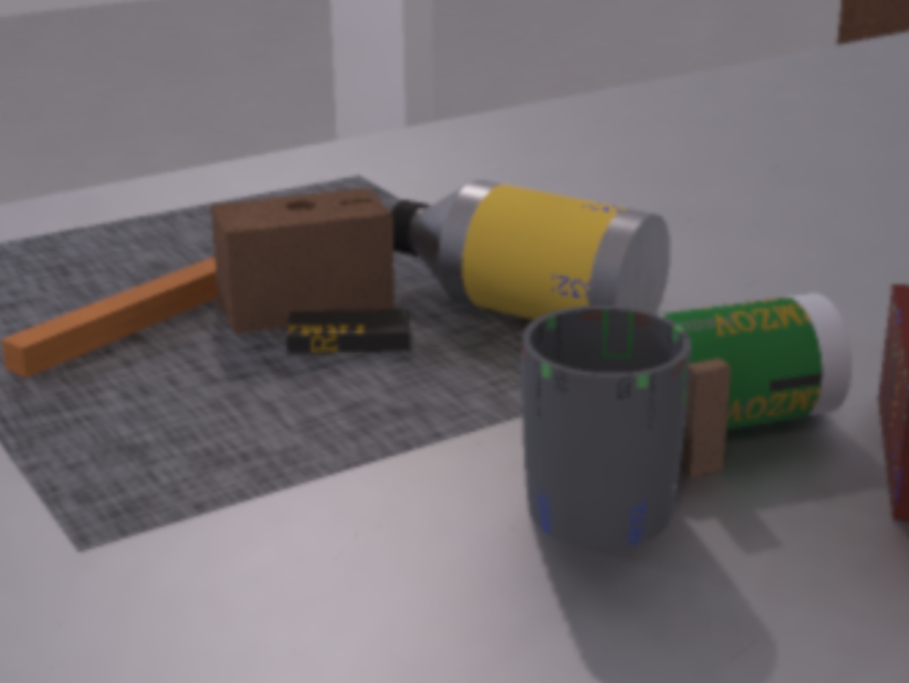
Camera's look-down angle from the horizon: 25 degrees
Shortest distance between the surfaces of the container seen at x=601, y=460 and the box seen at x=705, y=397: 1.4 cm
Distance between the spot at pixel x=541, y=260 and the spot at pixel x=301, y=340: 12.7 cm
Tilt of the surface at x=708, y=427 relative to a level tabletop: 90 degrees
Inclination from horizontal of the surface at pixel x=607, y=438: 89 degrees
